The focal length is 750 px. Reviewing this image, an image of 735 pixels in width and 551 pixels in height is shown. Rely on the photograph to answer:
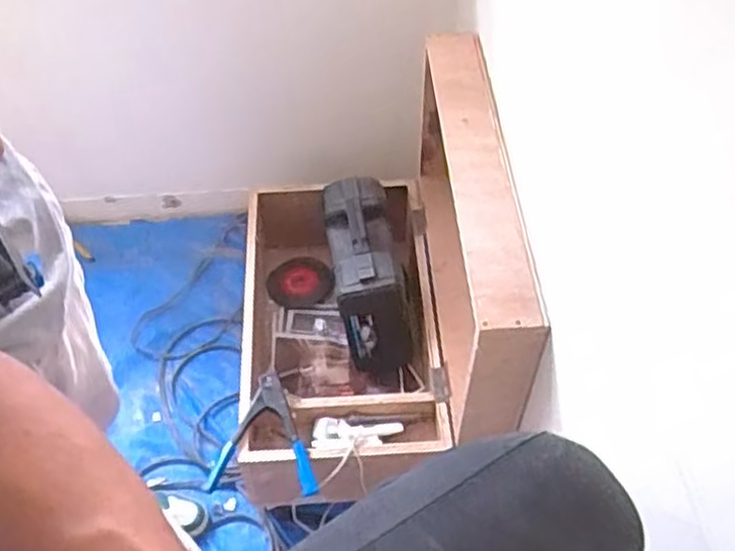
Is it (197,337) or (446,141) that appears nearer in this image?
(446,141)

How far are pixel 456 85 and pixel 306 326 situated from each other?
675mm

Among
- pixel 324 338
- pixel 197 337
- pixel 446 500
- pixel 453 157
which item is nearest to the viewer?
pixel 446 500

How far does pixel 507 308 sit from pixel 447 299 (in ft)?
1.403

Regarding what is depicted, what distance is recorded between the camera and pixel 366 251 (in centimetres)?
149.6

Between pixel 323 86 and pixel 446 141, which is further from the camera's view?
pixel 323 86

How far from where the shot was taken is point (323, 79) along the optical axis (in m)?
1.833

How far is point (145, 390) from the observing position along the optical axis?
1.796 meters

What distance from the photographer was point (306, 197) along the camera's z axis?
67.66 inches

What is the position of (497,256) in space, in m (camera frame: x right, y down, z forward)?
(0.187, -0.027, 1.079)

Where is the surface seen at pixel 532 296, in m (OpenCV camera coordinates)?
(0.229, 0.029, 1.035)

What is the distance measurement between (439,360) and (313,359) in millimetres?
334

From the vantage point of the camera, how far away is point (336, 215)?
1.530 m

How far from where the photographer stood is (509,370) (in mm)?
1096

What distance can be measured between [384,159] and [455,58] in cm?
70.4

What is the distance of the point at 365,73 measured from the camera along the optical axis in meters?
1.856

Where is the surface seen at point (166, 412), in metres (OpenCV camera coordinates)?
(-0.476, 0.324, 1.765)

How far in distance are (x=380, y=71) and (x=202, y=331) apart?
78.3 centimetres

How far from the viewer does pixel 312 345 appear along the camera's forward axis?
63.60 inches

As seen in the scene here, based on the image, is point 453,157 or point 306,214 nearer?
point 453,157

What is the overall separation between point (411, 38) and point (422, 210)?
1.546 ft

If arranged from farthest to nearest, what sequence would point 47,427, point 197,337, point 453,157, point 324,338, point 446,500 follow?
point 197,337 → point 324,338 → point 453,157 → point 446,500 → point 47,427

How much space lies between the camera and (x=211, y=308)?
1859 mm
